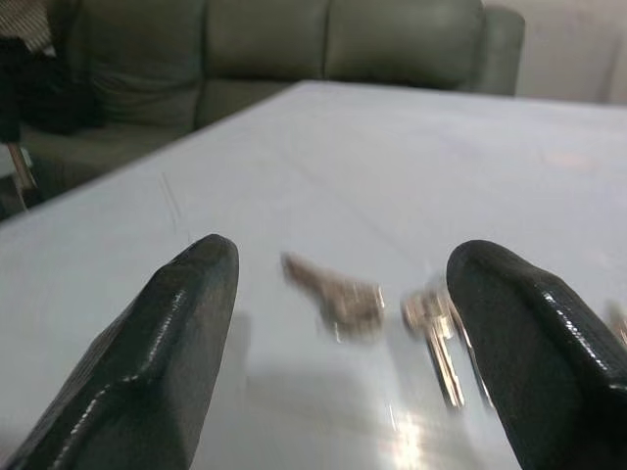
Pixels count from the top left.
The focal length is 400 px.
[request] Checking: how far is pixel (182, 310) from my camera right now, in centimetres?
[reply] approx. 6.6 cm
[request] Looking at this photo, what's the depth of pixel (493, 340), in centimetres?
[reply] approx. 8.2 cm
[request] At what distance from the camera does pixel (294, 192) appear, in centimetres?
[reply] approx. 30.5 cm
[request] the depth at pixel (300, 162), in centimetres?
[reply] approx. 36.7 cm
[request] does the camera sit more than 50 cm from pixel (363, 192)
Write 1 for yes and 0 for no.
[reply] 0
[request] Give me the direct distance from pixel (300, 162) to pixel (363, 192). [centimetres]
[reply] approx. 8.2 cm
